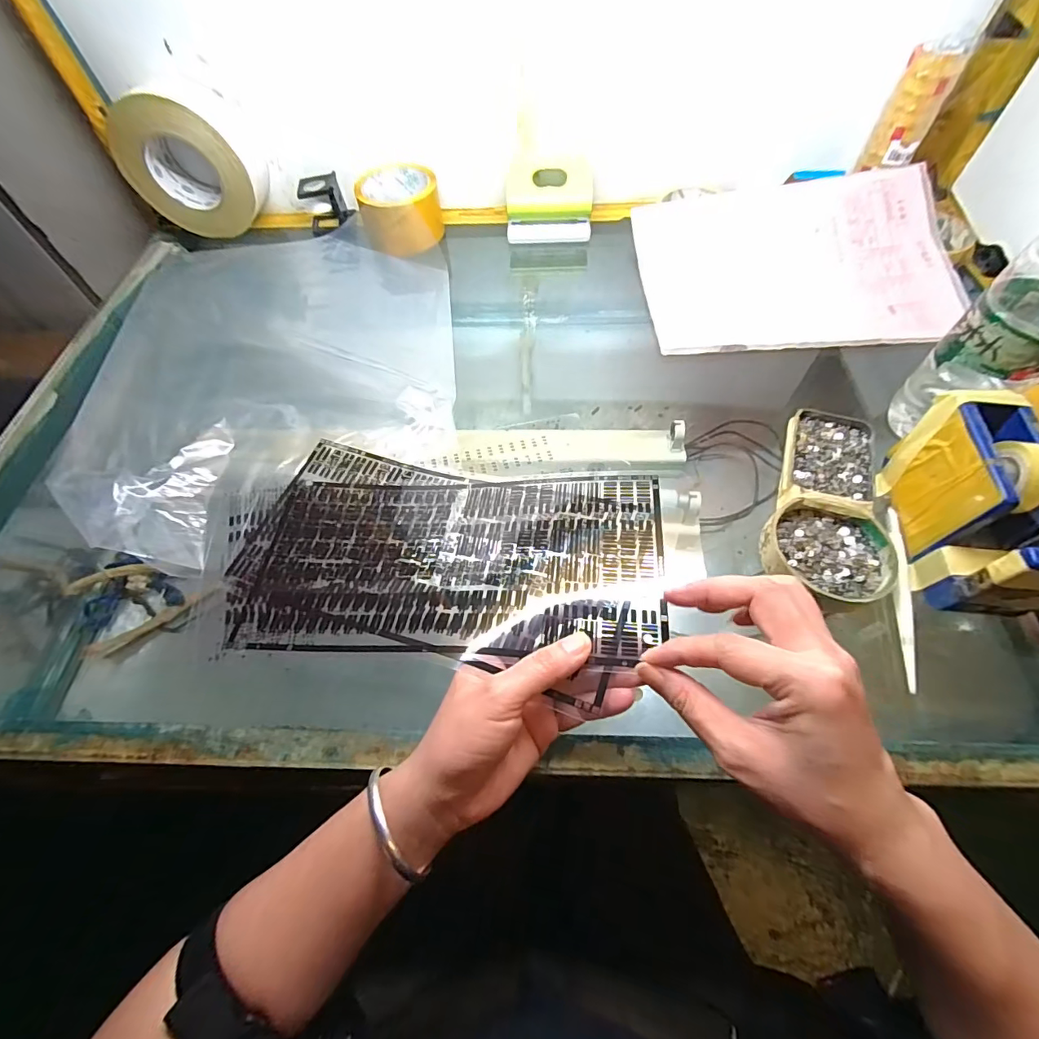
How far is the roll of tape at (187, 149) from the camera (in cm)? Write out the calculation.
Edges: (112, 158), (267, 159)
True size ≈ 18.0 cm
Size in pixels = √((267 - 112)² + (159 - 158)²) = 155 px
Focal length ≈ 470 px
Depth = focal length · true size / size in pixels = 470 · 18.0 / 155 = 54.6 cm
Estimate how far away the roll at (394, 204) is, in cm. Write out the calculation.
Edges: (399, 163), (399, 257)
True size ≈ 11.1 cm
Size in pixels = 257 - 163 = 94 px
Depth = focal length · true size / size in pixels = 470 · 11.1 / 94 = 55.5 cm
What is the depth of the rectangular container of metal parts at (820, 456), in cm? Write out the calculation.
Edges: (782, 456), (873, 456)
True size ≈ 7.1 cm
Size in pixels = 873 - 782 = 91 px
Depth = focal length · true size / size in pixels = 470 · 7.1 / 91 = 36.7 cm
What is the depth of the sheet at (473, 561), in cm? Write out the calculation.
Edges: (224, 575), (668, 625)
True size ≈ 32.2 cm
Size in pixels = √((668 - 224)² + (625 - 575)²) = 447 px
Depth = focal length · true size / size in pixels = 470 · 32.2 / 447 = 33.9 cm
